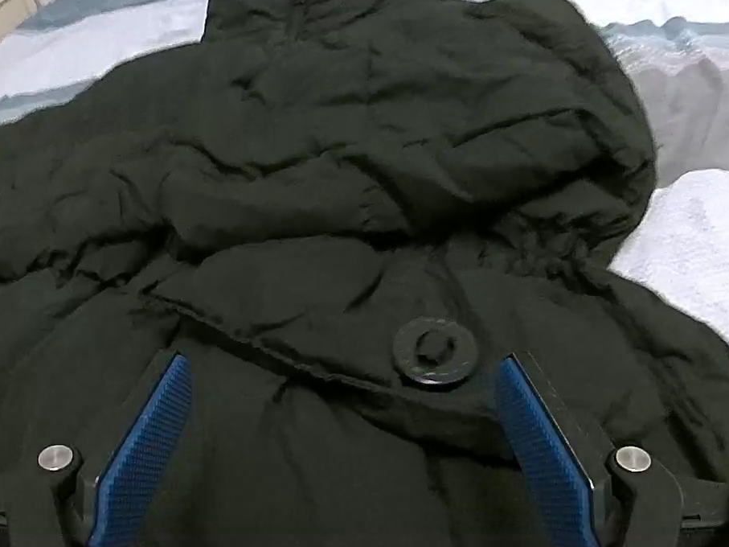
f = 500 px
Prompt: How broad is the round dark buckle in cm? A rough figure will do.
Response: 3 centimetres

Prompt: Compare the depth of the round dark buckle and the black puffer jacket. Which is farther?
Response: the black puffer jacket

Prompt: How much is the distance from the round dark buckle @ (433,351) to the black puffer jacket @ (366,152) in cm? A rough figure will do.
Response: 11 centimetres

